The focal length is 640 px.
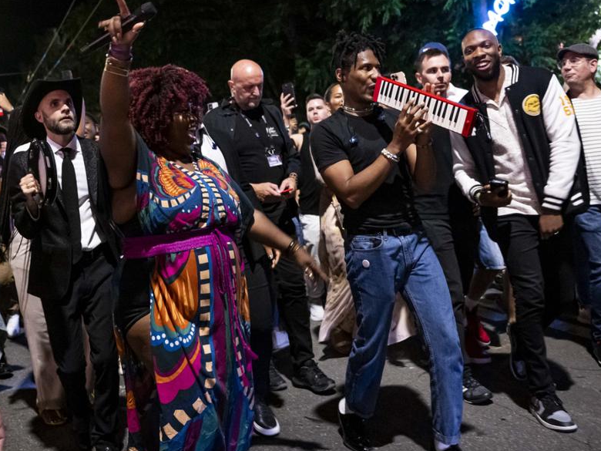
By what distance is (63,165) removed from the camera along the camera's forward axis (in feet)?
12.6

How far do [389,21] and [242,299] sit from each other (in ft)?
39.4

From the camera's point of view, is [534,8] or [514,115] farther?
[534,8]

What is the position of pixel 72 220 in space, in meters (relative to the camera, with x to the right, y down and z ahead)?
(-1.34, -0.03, 3.75)

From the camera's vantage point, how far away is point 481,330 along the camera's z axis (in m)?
4.97

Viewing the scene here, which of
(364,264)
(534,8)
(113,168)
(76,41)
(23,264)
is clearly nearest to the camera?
(113,168)

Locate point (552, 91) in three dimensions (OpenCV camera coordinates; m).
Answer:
(1.58, -0.84, 4.04)

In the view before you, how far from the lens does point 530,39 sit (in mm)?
12804

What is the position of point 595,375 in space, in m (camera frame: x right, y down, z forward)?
(2.05, 1.04, 4.53)

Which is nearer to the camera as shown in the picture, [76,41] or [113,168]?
[113,168]

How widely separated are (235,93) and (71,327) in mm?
2242

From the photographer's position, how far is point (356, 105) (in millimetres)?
3605

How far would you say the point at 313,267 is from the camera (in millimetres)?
3217

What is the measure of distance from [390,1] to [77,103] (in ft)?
33.6

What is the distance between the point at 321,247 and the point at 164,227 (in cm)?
314

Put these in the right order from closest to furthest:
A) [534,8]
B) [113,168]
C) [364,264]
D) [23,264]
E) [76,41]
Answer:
[113,168]
[364,264]
[23,264]
[534,8]
[76,41]

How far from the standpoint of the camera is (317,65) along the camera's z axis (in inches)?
613

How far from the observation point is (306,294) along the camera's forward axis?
195 inches

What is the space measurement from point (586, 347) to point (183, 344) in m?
3.60

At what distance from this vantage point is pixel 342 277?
556cm

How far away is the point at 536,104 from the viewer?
400cm

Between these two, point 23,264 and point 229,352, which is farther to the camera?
point 23,264

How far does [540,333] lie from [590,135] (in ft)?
5.93
